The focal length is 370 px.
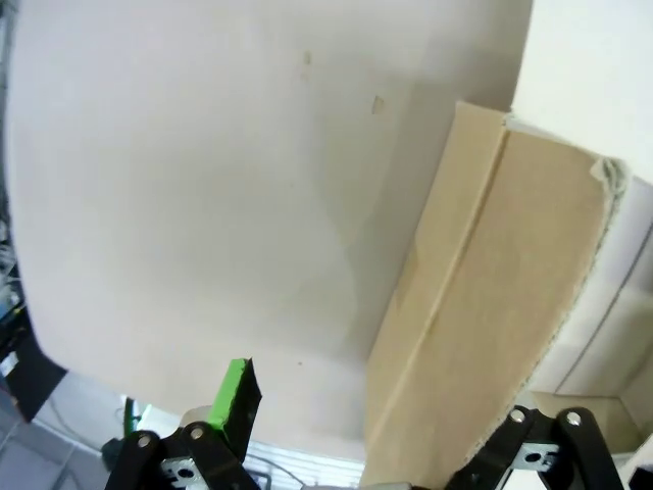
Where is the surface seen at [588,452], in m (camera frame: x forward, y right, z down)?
(0.066, 0.066, 0.051)

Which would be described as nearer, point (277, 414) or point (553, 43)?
point (553, 43)

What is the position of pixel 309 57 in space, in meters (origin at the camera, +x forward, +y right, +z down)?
(0.234, -0.012, -0.134)

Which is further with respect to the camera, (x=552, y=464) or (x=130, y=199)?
(x=130, y=199)

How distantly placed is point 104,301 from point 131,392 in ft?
0.47

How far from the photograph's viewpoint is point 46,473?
203.2 cm

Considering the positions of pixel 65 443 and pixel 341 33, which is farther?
pixel 65 443

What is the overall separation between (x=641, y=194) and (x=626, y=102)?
6.33 inches

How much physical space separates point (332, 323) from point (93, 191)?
254mm

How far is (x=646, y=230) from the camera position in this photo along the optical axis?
25.2 cm

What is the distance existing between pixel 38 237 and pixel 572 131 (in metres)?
0.48

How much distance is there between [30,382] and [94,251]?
1.74m

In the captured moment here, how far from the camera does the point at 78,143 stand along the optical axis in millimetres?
276

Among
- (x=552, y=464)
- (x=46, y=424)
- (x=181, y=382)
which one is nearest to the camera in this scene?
(x=552, y=464)

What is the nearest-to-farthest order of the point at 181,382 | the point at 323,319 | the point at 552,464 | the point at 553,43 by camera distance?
1. the point at 552,464
2. the point at 553,43
3. the point at 323,319
4. the point at 181,382

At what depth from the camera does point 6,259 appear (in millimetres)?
1358

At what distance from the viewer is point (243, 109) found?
25.4 centimetres

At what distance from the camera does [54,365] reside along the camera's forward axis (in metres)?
1.58

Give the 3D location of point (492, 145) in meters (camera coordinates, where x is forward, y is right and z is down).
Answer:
(0.155, 0.077, -0.049)

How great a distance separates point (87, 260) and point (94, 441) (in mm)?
2725

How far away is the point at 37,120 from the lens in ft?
0.88

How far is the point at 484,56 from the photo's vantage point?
0.719ft

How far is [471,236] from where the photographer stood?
0.521 feet
